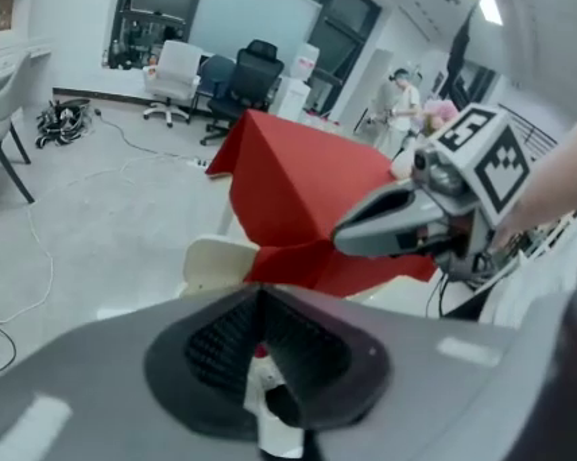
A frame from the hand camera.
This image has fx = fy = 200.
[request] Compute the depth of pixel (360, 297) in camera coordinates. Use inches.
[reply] Estimated at 45.4 inches.
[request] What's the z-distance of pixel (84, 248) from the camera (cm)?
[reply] It's 73.1 centimeters away.
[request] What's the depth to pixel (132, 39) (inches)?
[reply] Approximately 53.3 inches.
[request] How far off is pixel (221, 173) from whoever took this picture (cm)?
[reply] The depth is 81.5 centimeters.
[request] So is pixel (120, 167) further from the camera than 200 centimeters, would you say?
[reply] no
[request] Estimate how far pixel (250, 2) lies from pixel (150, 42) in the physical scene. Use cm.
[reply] I'd say 142.7 centimeters.
